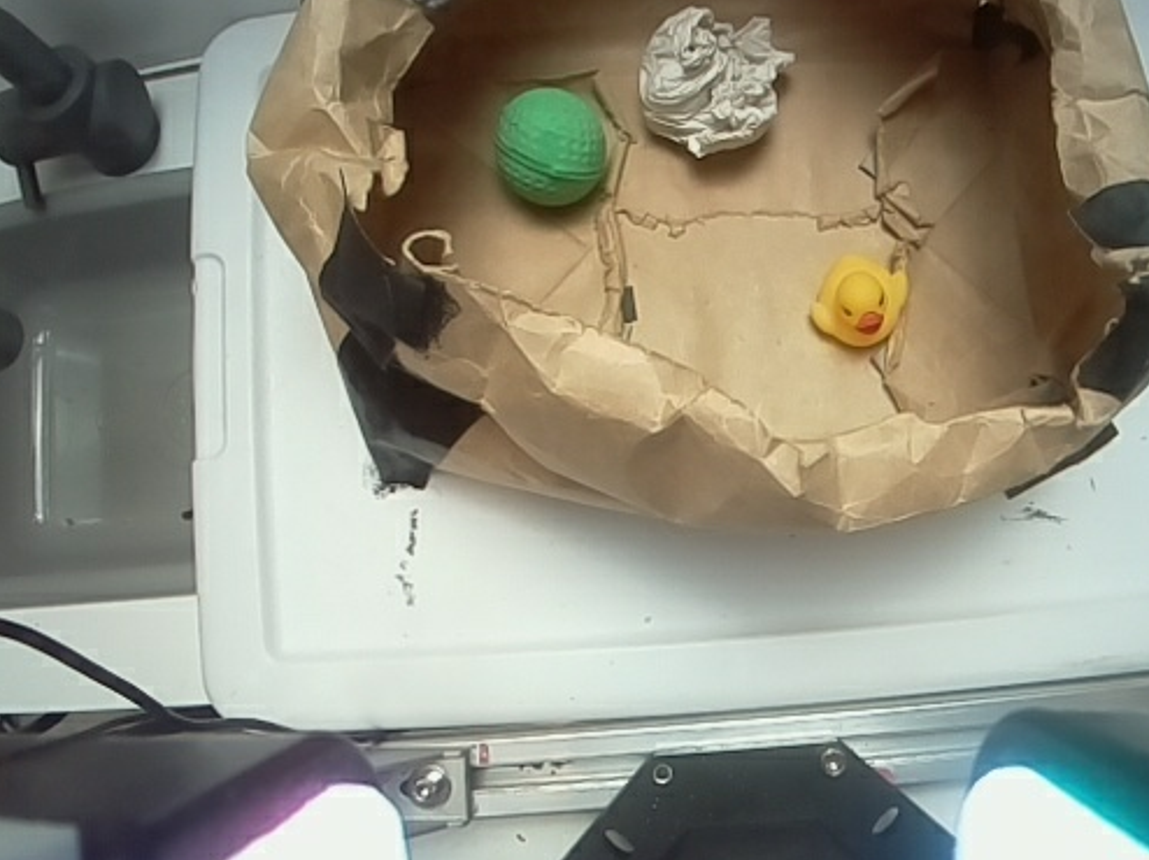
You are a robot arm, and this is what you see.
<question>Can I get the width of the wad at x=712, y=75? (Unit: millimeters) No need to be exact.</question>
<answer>52</answer>
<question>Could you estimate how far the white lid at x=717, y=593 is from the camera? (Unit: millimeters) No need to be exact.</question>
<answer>286</answer>
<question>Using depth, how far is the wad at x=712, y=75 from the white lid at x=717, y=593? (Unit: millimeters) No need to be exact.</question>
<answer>191</answer>
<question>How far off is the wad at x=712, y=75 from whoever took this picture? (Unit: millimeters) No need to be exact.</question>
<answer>275</answer>
